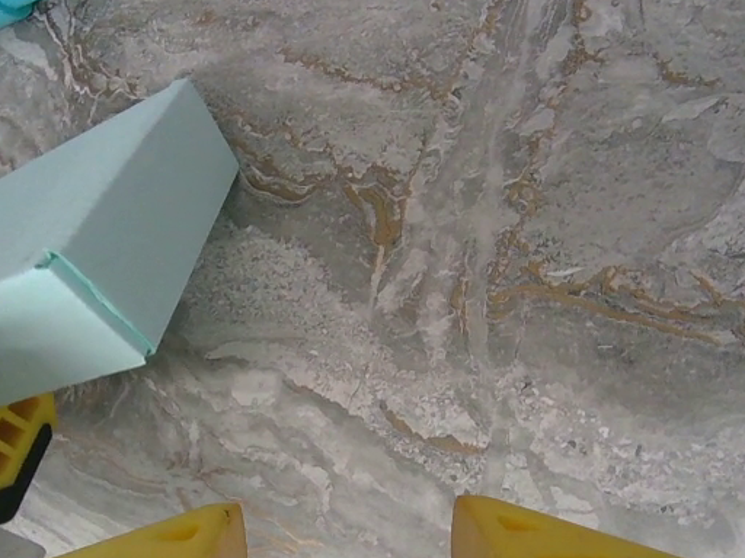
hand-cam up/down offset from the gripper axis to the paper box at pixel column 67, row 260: 2cm up
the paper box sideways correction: 7cm to the left
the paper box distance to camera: 15cm
